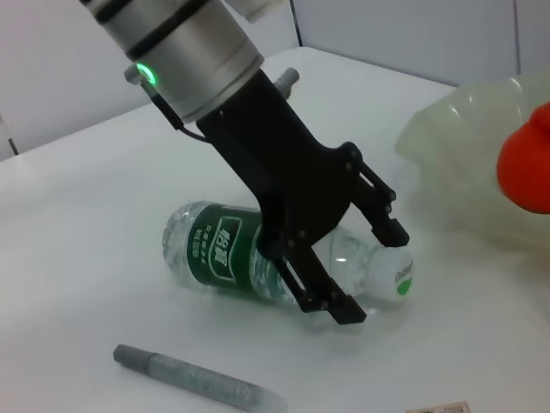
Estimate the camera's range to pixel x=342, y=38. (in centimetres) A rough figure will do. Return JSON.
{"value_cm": 90}
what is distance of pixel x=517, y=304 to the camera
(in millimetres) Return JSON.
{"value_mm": 430}
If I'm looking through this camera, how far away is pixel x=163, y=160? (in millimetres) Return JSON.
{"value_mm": 749}
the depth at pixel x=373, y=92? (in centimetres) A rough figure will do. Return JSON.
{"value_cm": 79}
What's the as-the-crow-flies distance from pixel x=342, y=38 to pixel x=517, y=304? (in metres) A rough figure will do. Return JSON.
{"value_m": 0.55}
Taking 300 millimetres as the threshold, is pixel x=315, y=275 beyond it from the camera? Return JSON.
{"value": true}
